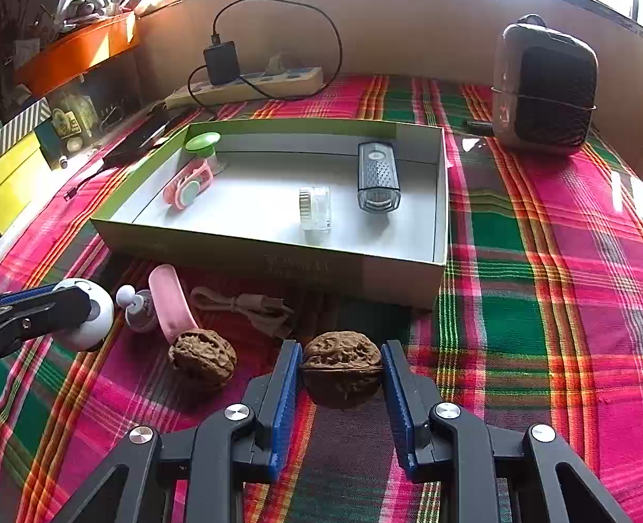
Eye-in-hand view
Operator: What is the distance between the camera and the walnut at (x=343, y=374)? Roughly is fine. Reply in plain English.
Robot: Roughly 4 inches from the viewpoint.
Operator: farther from camera: pixel (x=185, y=74) or the pink case at (x=170, y=303)? Reply in plain English.
Robot: I think pixel (x=185, y=74).
Operator: Quick one: depth of the black grater at (x=378, y=175)? Roughly is fine. Reply in plain English.
Robot: Depth: 8 inches.
Operator: The pink holder at (x=188, y=188) is how far from the open grey box at (x=392, y=274)? Roughly is fine. Reply in plain English.
Robot: The distance is about 7 inches.
Operator: How far is the small heater at (x=544, y=86) from where the picture was taken? Roughly is fine. Reply in plain English.
Robot: 8 inches, roughly.
Operator: Work out how far the open grey box at (x=392, y=274) is from the camera's viewpoint. Roughly is fine. Reply in plain English.
Robot: Somewhere near 6 inches.
Operator: Say the depth of the pink holder at (x=188, y=188). Roughly is fine. Reply in plain English.
Robot: 9 inches.
